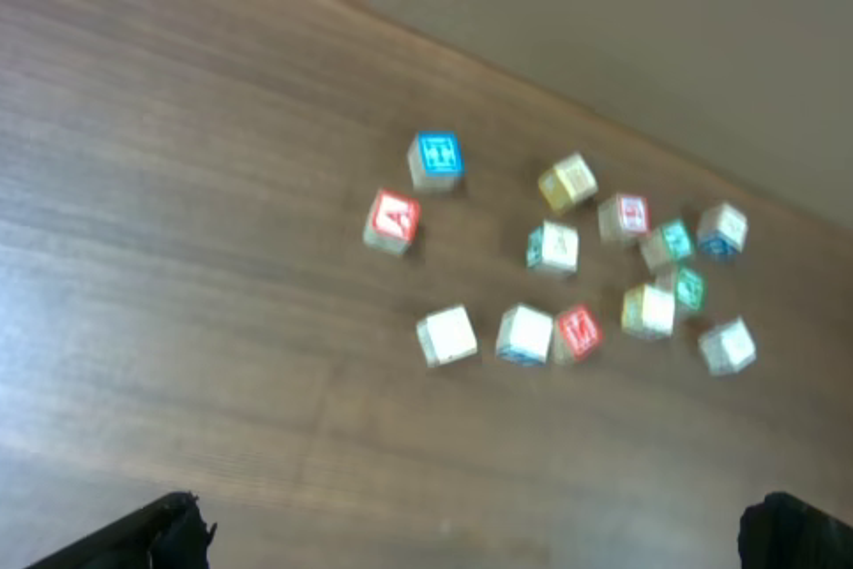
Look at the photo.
would 0.4 m of forward travel leave the gripper short of the red-and-white block located at (394, 214)
Answer: no
Gripper pointing at the red-and-white block located at (394, 214) with under 0.05 m of offset from its axis?
Answer: no
What's the distance to the blue-edged cube located at (437, 165) from the camera position? Measure in metres. Round it.
Answer: 0.42
Along the line the hand is pointing, how far ahead of the fingertips does the pale whitish block located at (444, 329) lie? Measure in metres. Round it.
Answer: 0.28
